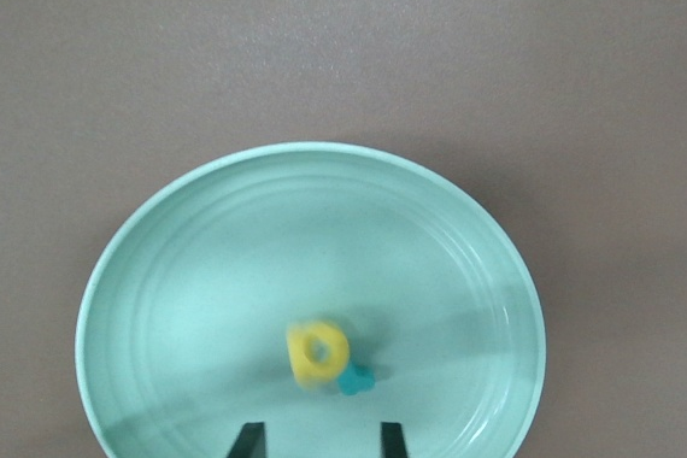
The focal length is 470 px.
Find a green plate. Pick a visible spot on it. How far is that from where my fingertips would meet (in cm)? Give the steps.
Where the fingertips would meet: at (321, 448), depth ≈ 16.4 cm
Green plate: at (272, 236), depth ≈ 20.0 cm
Ahead = object depth − fingertip depth = 20.0 − 16.4 = 3.6 cm
Right of the fingertips ≈ -2.3 cm
Down from the fingertips ≈ -7.7 cm
Distance = √(ahead² + right² + down²) = √(3.6² + (-2.3)² + (-7.7)²) = 8.8 cm
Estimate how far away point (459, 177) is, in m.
0.203
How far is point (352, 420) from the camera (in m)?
0.228
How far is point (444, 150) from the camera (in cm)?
19.9
